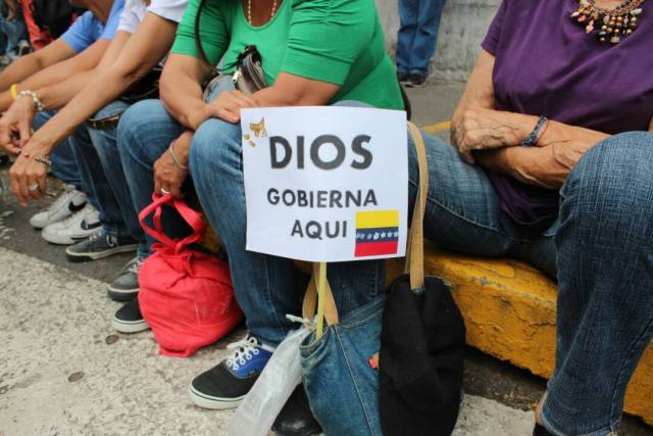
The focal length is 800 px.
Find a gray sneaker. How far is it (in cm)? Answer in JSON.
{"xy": [100, 247], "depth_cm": 248.5}
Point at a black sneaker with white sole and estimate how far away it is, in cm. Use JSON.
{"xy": [231, 376], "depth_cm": 182.1}
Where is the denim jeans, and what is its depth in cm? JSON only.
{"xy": [257, 270], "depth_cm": 174.0}
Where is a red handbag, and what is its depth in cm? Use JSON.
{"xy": [184, 286], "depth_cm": 195.0}
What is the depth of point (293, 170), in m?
1.59
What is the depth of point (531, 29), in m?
1.68
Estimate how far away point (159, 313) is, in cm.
198.0
